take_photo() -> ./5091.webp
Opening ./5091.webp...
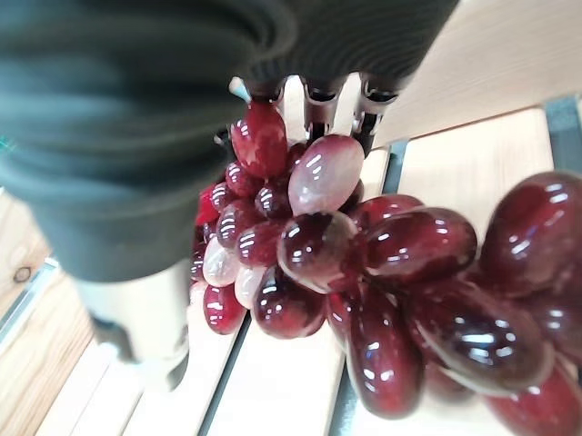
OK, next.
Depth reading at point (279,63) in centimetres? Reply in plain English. The depth of point (279,63) is 6.4 centimetres.
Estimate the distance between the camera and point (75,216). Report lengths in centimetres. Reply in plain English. Judging by eye, point (75,216) is 5.0 centimetres from the camera.
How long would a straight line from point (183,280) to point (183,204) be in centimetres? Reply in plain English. Taking depth into account, point (183,280) and point (183,204) are 2.2 centimetres apart.
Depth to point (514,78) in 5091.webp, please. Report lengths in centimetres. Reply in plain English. The z-distance from the camera to point (514,78) in 5091.webp is 14.7 centimetres.
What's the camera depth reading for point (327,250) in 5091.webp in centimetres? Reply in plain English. The distance from the camera to point (327,250) in 5091.webp is 8.7 centimetres.
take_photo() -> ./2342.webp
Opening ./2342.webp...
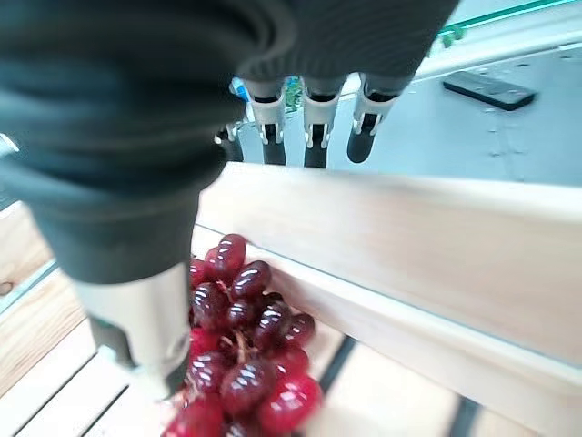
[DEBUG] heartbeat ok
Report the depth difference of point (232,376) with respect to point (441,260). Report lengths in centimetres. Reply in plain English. Measured from the camera, point (232,376) sits behind point (441,260) by 3.3 centimetres.
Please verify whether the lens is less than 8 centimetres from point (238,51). yes
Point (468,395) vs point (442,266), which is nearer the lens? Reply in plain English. Between point (468,395) and point (442,266), the lens is nearest to point (442,266).
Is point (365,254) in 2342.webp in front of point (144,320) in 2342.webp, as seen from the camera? no
